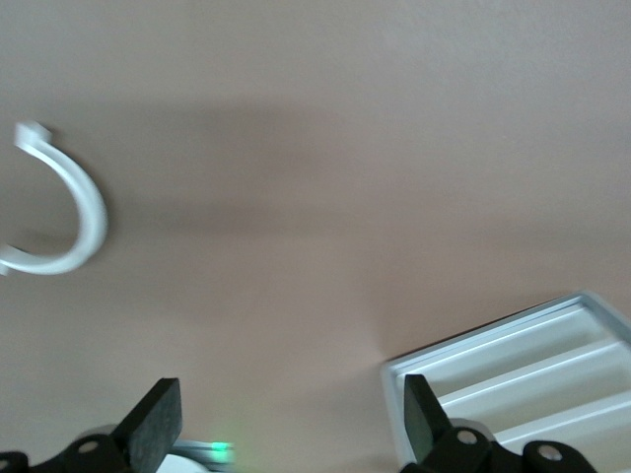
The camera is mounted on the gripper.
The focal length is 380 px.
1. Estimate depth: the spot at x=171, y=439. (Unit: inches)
6 in
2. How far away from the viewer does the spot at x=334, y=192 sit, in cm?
44 cm
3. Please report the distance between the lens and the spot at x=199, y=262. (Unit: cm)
48 cm
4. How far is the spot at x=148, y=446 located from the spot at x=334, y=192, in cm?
34 cm
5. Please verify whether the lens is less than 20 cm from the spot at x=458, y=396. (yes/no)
no
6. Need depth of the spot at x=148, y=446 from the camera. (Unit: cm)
12 cm
